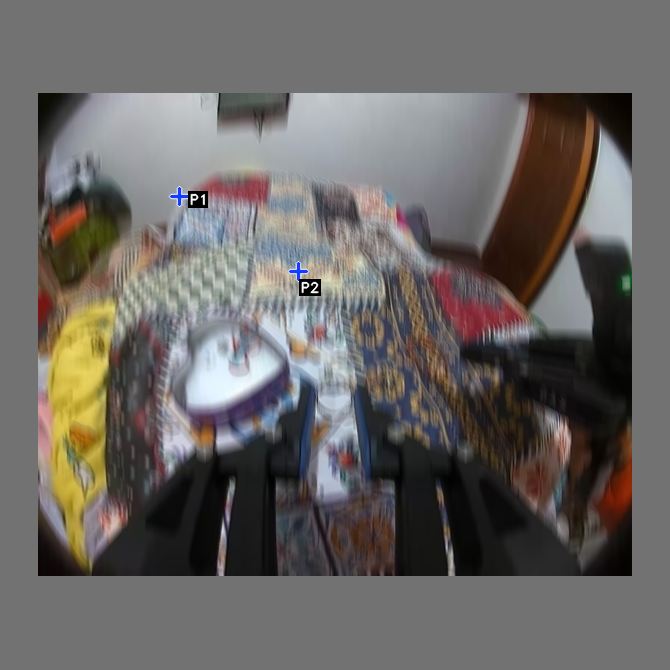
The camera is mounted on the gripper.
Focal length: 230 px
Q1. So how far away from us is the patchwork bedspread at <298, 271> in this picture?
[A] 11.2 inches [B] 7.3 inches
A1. [A] 11.2 inches

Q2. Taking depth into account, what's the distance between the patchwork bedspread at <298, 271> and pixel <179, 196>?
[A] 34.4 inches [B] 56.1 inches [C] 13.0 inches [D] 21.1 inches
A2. [B] 56.1 inches

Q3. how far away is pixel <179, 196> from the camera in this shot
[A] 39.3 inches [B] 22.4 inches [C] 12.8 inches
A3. [A] 39.3 inches

